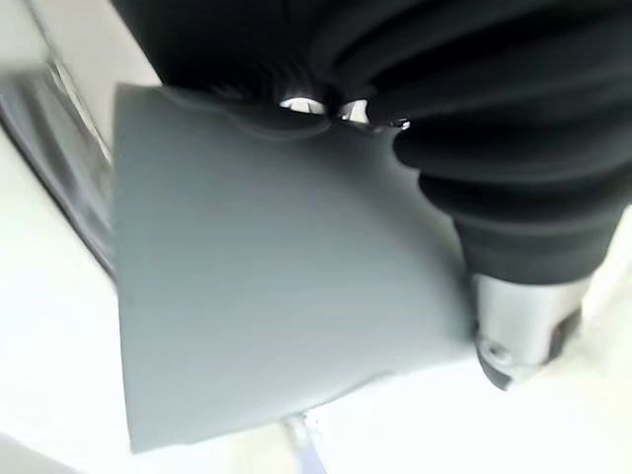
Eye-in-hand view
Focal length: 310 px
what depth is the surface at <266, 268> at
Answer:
0.069 metres
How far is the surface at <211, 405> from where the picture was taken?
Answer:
0.068 metres
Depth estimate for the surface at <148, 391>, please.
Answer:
0.062 metres
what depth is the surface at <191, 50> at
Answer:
0.066 metres
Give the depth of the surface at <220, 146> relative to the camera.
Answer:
0.069 metres
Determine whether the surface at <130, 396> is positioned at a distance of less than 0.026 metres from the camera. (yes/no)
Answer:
no
